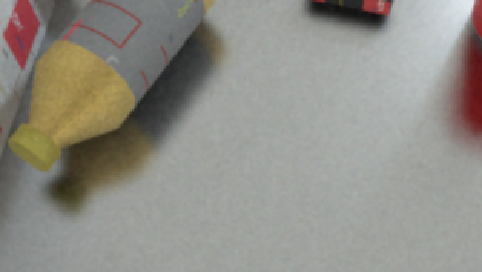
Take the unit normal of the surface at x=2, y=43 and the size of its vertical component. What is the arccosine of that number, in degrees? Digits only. 90
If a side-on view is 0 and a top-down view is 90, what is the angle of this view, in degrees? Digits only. 58
